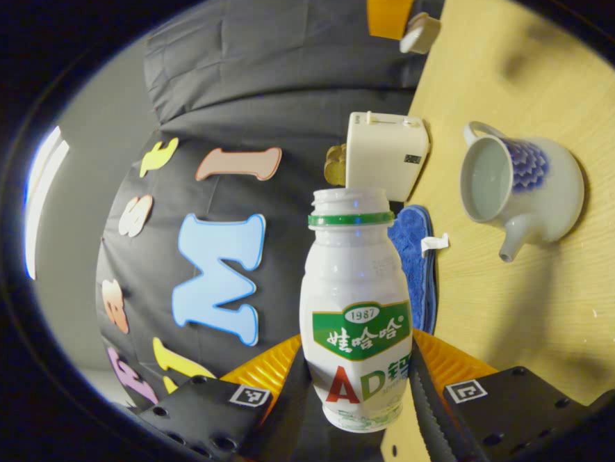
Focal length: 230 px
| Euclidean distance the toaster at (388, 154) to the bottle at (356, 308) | 38.3cm |
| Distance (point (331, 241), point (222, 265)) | 56.6cm |
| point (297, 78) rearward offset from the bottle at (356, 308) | 51.7cm |
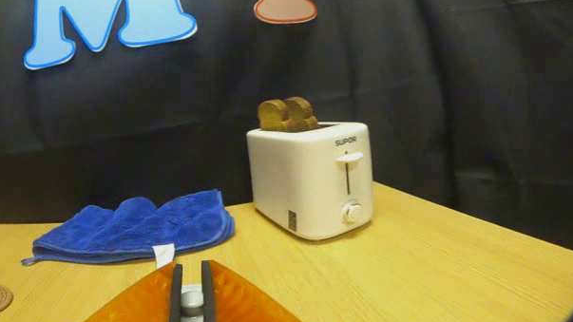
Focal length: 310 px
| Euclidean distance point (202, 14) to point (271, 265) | 55.9cm |
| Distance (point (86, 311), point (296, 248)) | 27.8cm |
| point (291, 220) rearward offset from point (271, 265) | 7.4cm |
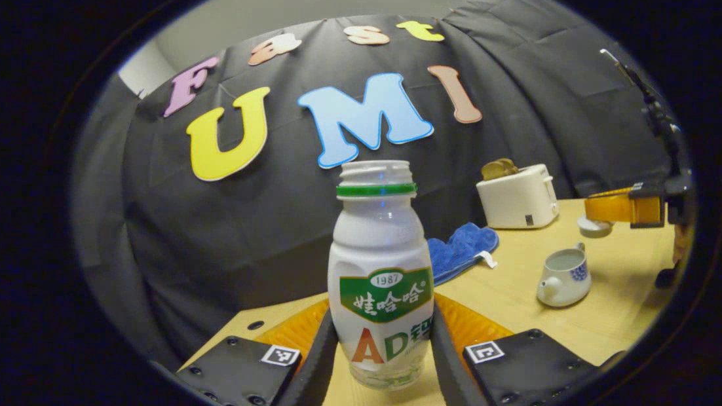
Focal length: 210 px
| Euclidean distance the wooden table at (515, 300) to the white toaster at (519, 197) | 33.6cm |
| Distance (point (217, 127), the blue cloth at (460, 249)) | 88.4cm |
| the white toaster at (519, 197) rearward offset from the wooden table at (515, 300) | 21.3cm |
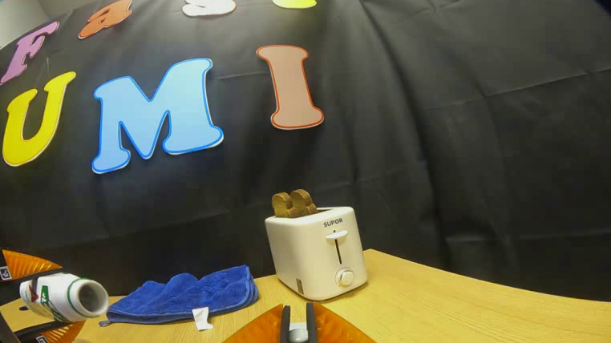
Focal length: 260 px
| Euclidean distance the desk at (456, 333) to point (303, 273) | 27.2cm |
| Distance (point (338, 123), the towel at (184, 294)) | 67.4cm |
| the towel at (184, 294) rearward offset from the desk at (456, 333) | 21.0cm |
